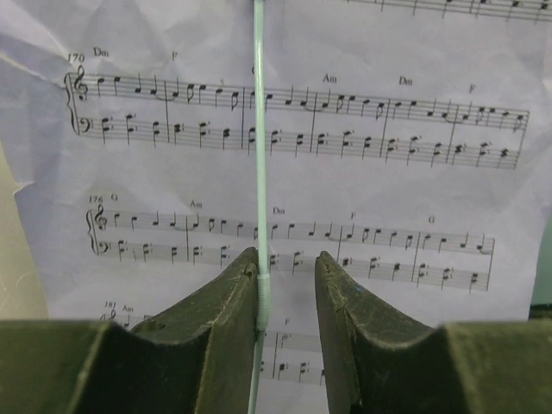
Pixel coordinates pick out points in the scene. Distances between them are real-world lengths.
straight-line distance the spot at (x=329, y=322) to the spot at (x=225, y=145) = 78 millimetres
viewer distance to the spot at (x=329, y=322) = 91 millimetres
sensor-to-spot at (x=38, y=150) distance = 140 millimetres
camera-to-spot at (x=323, y=65) distance = 130 millimetres
the spot at (x=38, y=150) to the spot at (x=83, y=162) straight line = 16 millimetres
true distance the spot at (x=170, y=115) to the spot at (x=300, y=220) = 64 millimetres
estimated depth of the spot at (x=170, y=115) = 136 millimetres
the spot at (x=300, y=220) distance from lens = 154 millimetres
